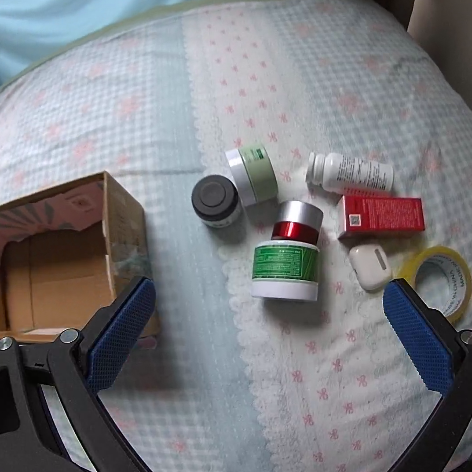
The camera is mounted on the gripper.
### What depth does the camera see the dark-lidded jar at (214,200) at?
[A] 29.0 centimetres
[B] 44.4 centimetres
[A]

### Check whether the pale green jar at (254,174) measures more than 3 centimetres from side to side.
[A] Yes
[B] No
[A]

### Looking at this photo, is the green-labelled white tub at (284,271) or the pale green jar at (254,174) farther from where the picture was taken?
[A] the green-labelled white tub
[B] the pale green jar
[B]

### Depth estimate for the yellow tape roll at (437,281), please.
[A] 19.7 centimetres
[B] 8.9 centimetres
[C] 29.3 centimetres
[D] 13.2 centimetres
[C]

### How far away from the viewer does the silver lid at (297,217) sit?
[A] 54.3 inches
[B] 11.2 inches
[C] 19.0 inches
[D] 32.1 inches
[B]

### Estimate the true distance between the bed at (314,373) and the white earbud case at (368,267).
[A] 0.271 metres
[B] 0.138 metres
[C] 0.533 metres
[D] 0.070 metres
[B]

